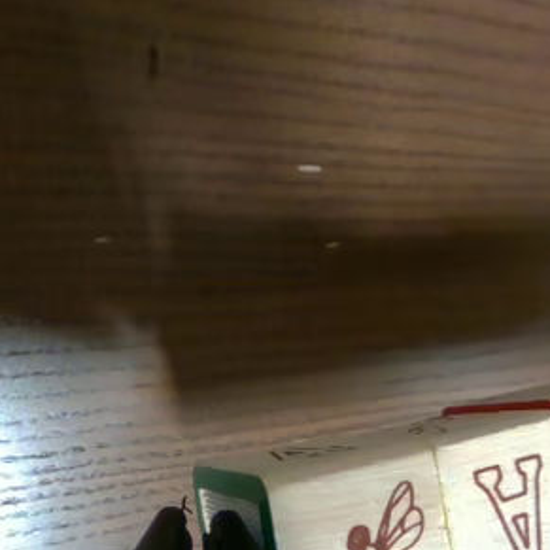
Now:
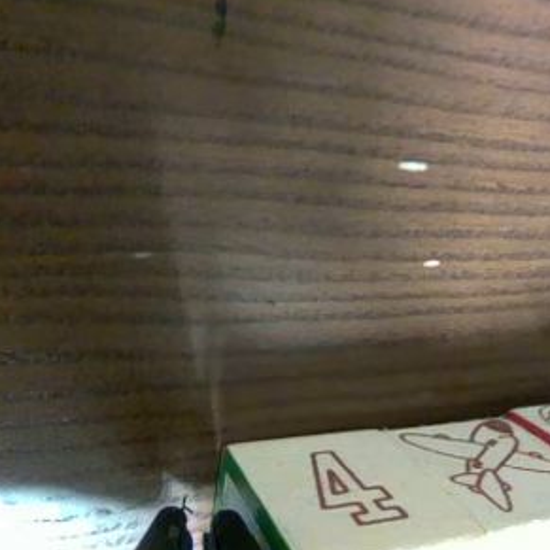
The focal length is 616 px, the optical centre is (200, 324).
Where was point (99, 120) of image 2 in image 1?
[65, 139]
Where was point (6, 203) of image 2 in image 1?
out of view
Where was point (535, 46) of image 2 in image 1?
[399, 75]
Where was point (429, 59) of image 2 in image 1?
[316, 88]
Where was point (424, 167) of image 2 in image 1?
[319, 169]
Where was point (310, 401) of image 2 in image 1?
[243, 358]
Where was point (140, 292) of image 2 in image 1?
[101, 269]
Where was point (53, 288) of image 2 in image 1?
[35, 266]
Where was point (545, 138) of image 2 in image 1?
[416, 145]
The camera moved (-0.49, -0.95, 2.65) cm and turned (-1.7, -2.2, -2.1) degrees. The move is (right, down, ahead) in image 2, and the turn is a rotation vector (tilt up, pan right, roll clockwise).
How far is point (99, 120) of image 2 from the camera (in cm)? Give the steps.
Same point in image 1: (65, 139)
Lens distortion: small
Without the rotation = (65, 139) rotated by (1.7, 2.2, 2.1) degrees = (96, 116)
Disparity in y = 116 - 120 = -4 px, too small to triangulate
Depth by eye ≈ 7.5 cm
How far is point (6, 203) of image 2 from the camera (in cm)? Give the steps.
Same point in image 1: out of view, so can't triangulate
Depth by eye ≈ 7.5 cm
